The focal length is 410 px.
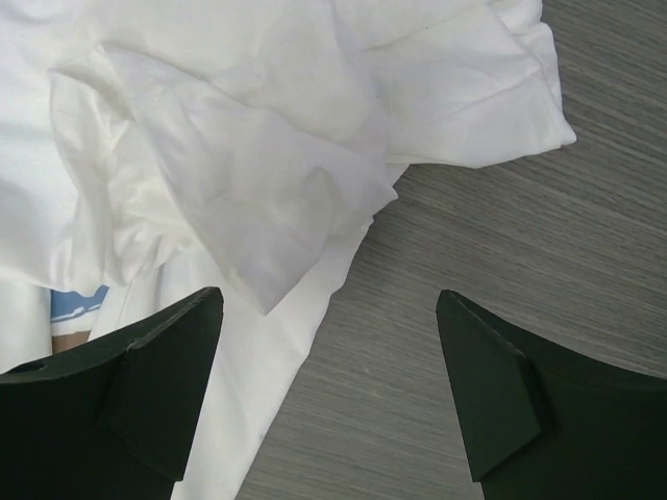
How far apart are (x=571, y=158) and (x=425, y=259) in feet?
0.302

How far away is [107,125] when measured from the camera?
0.173 meters

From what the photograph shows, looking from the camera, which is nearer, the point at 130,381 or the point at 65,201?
the point at 130,381

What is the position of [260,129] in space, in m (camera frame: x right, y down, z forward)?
(-0.031, -0.049, 0.167)

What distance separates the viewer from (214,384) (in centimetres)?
21.5

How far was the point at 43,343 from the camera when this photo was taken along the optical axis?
0.670ft

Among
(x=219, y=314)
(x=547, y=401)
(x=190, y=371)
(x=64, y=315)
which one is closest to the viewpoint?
(x=547, y=401)

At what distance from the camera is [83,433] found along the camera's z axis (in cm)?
6.9

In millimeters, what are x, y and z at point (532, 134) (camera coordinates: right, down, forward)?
(89, -52, 184)

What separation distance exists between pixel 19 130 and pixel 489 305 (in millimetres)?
245

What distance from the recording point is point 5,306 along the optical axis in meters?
0.199

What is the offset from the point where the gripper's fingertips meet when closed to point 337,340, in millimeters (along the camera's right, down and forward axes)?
(4, 31, 73)

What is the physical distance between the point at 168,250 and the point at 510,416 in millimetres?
162

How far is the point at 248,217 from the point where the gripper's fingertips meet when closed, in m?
0.049

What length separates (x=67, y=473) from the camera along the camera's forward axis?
0.069 m

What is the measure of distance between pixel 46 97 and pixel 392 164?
0.520ft

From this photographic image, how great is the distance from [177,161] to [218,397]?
125 millimetres

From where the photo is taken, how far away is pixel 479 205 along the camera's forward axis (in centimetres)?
21.2

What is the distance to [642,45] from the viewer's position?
20.2 centimetres

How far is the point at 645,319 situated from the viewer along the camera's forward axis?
23.0cm

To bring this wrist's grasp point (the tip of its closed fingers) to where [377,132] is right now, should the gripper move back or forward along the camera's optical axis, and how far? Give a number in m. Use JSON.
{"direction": "forward", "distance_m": 0.022}

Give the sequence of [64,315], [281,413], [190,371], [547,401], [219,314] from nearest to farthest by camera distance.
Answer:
[547,401]
[190,371]
[219,314]
[64,315]
[281,413]

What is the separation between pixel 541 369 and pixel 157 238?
0.549 feet

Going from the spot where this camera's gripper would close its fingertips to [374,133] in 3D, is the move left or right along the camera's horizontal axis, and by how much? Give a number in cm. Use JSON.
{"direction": "right", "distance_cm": 1.9}

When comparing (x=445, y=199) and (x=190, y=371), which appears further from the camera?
(x=445, y=199)

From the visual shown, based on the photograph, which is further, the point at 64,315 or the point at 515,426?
the point at 64,315

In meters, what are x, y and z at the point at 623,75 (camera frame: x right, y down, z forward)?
(0.146, -0.088, 0.204)
